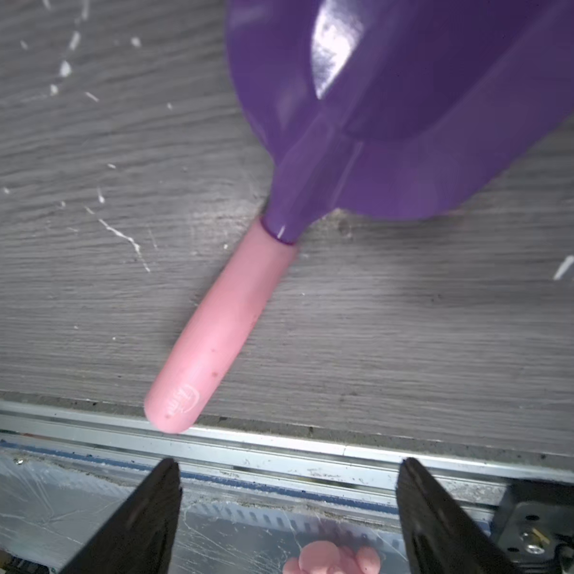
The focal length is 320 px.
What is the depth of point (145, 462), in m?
0.256
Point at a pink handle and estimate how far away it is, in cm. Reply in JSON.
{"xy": [220, 327], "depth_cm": 11.2}
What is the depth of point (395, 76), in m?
0.076
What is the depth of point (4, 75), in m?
0.100
